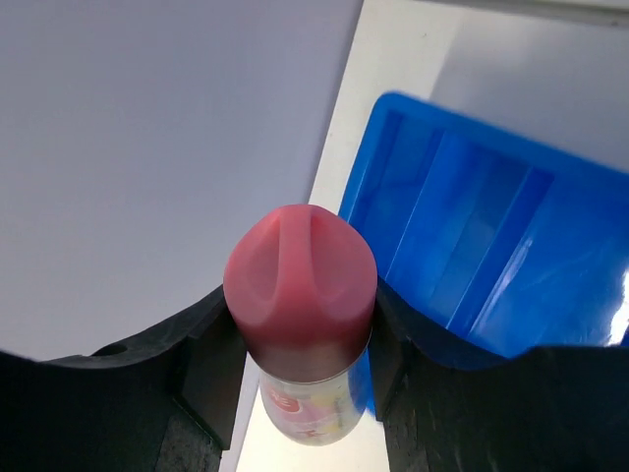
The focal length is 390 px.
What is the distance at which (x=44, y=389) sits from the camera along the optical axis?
0.04m

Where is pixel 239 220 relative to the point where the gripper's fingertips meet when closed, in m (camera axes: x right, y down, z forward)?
(-0.072, -0.031, 0.208)

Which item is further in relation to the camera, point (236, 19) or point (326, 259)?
point (236, 19)

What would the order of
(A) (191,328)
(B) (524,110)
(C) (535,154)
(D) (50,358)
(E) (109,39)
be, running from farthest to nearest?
(D) (50,358) → (B) (524,110) → (E) (109,39) → (C) (535,154) → (A) (191,328)

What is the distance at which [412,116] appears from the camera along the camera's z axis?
21.5 cm

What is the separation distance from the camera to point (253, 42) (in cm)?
28.5

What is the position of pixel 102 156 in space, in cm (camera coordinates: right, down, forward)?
(-14.5, -5.0, 25.1)

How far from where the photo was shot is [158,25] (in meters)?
0.24

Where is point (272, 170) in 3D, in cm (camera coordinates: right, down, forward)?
(-4.6, -5.8, 35.6)

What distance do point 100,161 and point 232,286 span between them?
0.643 feet

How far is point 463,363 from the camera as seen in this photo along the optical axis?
66 mm

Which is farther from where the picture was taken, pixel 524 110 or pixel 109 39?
pixel 524 110

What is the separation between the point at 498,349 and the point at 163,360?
26.3 cm

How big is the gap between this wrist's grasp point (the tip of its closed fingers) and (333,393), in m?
0.04

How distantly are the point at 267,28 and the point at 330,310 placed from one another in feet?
0.85

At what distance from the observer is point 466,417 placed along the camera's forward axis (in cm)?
5.2

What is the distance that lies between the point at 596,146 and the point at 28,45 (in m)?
0.32

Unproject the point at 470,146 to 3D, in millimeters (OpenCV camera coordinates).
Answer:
(103, -61, 268)

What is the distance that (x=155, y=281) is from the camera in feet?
1.06

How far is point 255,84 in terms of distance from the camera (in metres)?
0.30

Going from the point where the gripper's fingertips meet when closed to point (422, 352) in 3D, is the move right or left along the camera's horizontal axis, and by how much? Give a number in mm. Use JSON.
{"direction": "right", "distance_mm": 25}

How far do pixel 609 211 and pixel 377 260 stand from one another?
153 mm

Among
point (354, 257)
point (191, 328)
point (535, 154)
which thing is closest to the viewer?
point (191, 328)

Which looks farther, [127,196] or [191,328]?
[127,196]

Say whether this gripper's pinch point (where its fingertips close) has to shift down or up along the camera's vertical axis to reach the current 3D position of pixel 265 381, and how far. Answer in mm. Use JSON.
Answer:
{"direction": "down", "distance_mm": 30}

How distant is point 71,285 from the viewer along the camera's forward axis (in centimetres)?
27.6

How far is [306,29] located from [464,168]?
16.9cm
